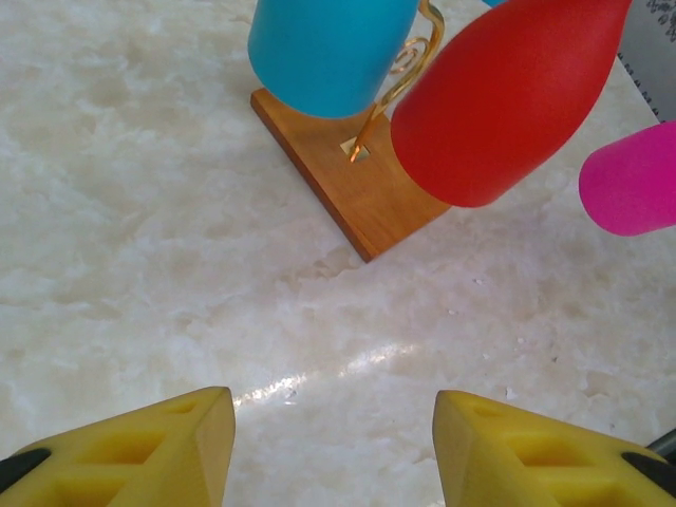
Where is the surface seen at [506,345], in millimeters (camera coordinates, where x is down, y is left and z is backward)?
(91, -180, -425)

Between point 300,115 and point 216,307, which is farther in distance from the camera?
point 300,115

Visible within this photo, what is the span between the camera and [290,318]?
37.5 cm

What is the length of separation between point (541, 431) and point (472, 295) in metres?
0.382

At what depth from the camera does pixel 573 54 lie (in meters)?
0.164

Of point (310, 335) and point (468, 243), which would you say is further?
point (468, 243)

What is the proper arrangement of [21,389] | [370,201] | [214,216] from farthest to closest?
[370,201]
[214,216]
[21,389]

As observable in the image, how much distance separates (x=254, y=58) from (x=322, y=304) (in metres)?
0.223

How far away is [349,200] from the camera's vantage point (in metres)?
0.410

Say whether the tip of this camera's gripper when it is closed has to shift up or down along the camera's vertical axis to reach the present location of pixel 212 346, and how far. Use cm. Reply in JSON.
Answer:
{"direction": "down", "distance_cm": 4.1}

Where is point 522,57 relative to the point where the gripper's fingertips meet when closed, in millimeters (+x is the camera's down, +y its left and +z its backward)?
(-117, -79, -77)

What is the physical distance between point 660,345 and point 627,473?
0.550m

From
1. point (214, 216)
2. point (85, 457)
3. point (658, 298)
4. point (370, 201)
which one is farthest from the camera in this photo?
point (658, 298)

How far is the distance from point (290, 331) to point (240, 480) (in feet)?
0.406

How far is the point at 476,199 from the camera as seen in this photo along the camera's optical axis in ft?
0.768

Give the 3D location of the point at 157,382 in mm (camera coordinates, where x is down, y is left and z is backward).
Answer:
(100, 138, -329)

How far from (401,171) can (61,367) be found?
0.353m

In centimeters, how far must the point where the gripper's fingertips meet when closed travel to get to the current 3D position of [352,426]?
28.6

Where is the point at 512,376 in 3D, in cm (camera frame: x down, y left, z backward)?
(12.0, -18.2, -41.5)

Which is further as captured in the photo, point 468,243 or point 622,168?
point 468,243

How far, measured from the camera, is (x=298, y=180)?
427mm

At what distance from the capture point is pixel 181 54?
44.2 centimetres

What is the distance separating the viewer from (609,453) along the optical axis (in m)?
0.063

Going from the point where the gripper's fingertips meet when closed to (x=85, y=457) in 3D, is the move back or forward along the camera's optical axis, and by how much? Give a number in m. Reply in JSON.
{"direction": "back", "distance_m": 0.031}

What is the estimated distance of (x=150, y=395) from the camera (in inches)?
12.76

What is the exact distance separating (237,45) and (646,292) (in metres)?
0.569

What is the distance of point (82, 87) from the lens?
1.307 ft
